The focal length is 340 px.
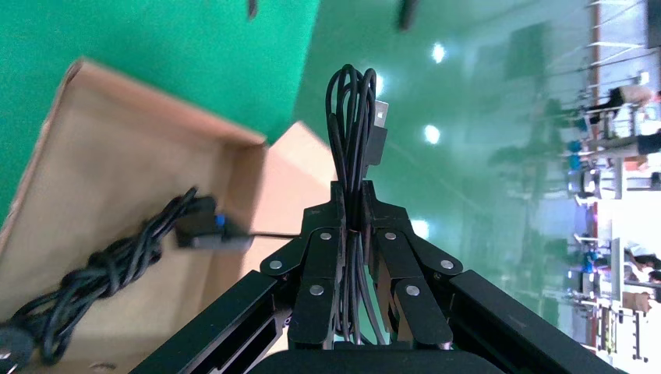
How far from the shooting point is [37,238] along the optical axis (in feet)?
0.85

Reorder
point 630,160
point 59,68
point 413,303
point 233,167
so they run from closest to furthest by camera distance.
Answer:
point 413,303
point 59,68
point 233,167
point 630,160

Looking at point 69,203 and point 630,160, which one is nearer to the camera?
point 69,203

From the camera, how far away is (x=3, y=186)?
245mm

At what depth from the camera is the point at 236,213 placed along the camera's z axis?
1.222 feet

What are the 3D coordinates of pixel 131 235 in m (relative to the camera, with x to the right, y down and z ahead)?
(-0.183, 0.041, 0.307)

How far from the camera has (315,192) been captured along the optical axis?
0.48 metres

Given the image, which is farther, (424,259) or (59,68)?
(59,68)

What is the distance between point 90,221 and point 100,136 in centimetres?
7.3

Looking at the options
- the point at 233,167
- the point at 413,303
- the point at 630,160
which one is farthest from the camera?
the point at 630,160

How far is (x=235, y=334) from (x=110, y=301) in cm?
27.6

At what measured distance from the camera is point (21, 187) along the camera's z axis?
0.25m

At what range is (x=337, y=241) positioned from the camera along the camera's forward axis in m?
0.11

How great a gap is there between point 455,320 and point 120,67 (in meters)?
0.34

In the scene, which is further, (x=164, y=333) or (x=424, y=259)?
(x=164, y=333)

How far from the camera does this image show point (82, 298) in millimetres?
263

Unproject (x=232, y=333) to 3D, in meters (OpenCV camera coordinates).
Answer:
(-0.025, 0.036, 0.085)

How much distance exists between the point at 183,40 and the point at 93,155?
14.5 cm

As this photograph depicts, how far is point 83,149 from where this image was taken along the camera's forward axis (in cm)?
28.3

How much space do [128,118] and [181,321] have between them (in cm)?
20.3

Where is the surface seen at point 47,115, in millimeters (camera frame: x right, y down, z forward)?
(-223, -59, 264)

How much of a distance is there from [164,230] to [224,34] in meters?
0.22

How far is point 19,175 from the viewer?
252 mm
